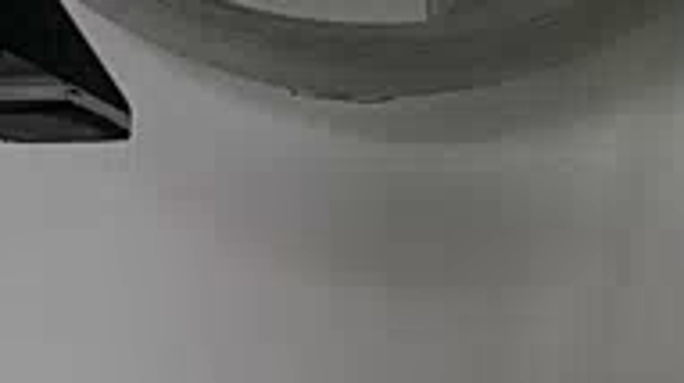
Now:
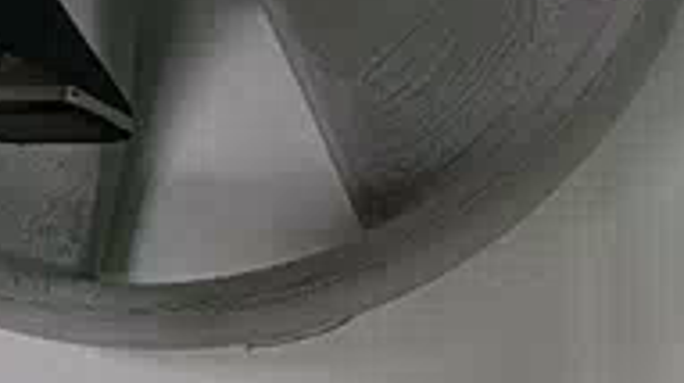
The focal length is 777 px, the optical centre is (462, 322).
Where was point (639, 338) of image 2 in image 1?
[647, 201]
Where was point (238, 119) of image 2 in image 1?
out of view
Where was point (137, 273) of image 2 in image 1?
out of view
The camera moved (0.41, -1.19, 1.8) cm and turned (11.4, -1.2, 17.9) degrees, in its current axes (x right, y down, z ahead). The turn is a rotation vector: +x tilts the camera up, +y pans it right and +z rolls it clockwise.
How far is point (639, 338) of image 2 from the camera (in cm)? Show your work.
Match in image 1: (647, 201)
Lens distortion: small
Corrected for the turn = (647, 201) rotated by (-11.4, 1.2, -17.9) degrees = (639, 301)
Disparity in y = 301 - 338 = -37 px
Pixels from centre = 301 - 322 = -21 px
Depth = (focal length * move down - pixels from centre * move ahead) / disparity = (777 * (-1.19) - (-21) * 1.8) / (-37) = (-924.63 - (-37.8)) / (-37) = -886.83 / (-37) = 24.0 cm
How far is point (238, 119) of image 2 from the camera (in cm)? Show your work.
Match in image 1: out of view, so can't triangulate
Depth ~ 23.7 cm
